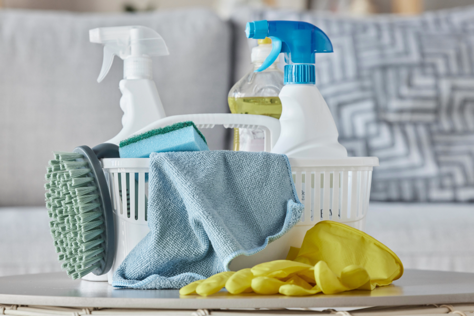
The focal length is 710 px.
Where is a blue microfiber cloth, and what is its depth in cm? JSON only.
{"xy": [208, 215], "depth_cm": 73.8}
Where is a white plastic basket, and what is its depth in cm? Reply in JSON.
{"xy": [302, 171], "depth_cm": 82.7}
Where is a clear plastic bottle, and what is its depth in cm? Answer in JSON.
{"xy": [256, 97], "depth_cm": 99.3}
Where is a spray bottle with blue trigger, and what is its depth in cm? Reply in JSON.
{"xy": [300, 89], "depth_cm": 85.9}
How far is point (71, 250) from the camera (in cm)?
82.0
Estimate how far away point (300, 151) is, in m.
0.851
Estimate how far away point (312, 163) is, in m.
0.825
